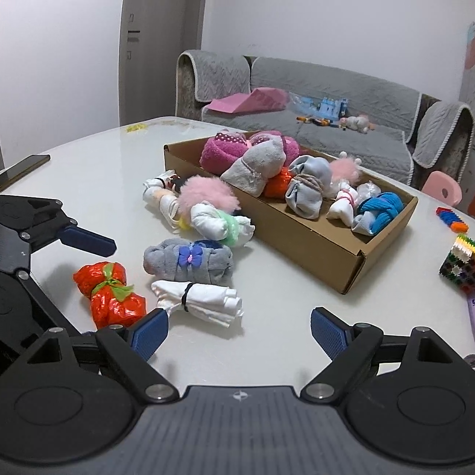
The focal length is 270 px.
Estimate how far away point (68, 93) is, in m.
1.14
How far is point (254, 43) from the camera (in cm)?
160.3
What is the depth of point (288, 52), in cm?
152.1
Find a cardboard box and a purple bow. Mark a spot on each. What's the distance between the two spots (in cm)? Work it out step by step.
Cardboard box: at (323, 246), depth ~ 22.9 cm
Purple bow: at (191, 254), depth ~ 21.1 cm
Offset in the image plane ~ 11.0 cm
Depth offset = 22.9 - 21.1 = 1.8 cm
Straight-line distance = sqrt(offset in the image plane**2 + depth offset**2) = sqrt(11.0**2 + 1.8**2) = 11.1 cm
